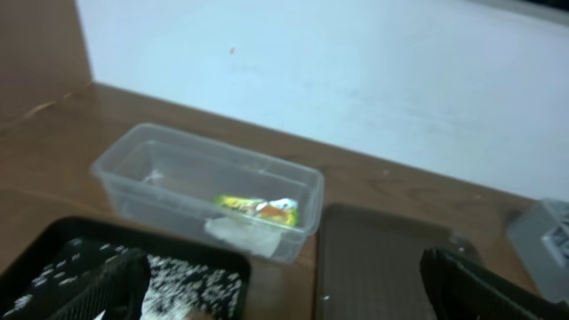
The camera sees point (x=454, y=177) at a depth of 713mm.
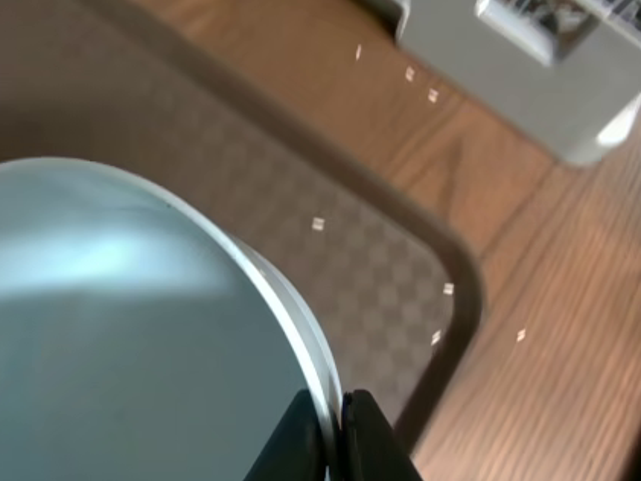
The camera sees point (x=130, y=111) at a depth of 294mm.
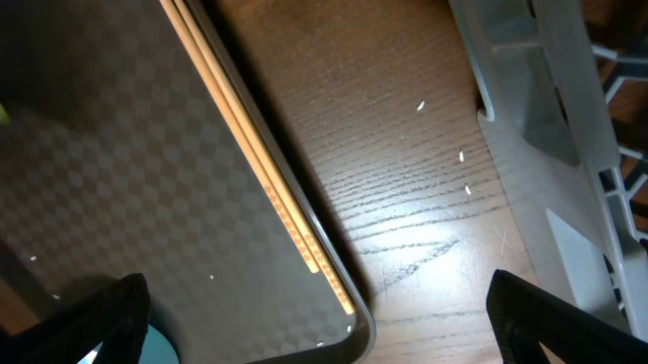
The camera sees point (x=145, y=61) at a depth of 206mm.
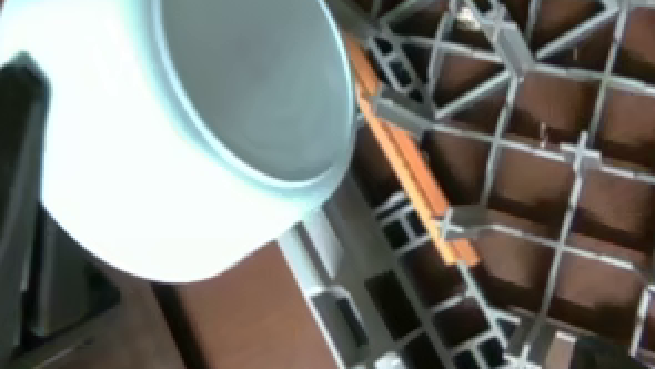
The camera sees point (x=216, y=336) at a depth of 398mm.
